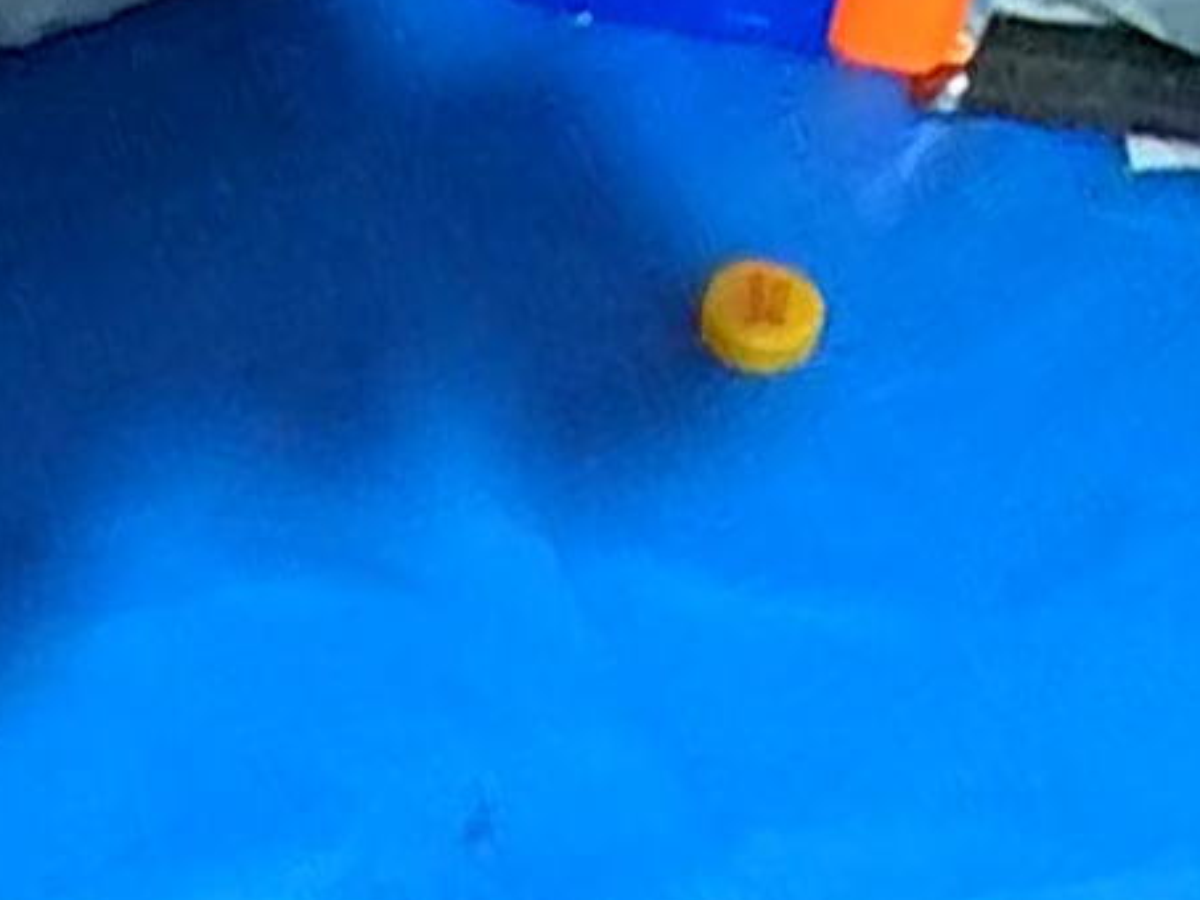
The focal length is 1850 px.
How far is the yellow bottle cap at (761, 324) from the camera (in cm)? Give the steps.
Edges: (697, 317), (826, 317)
True span ≈ 3.1 cm
Span in the image = 826 - 697 = 129 px
Distance = focal length × true span / span in the image = 1850 × 3.1 / 129 = 44.5 cm
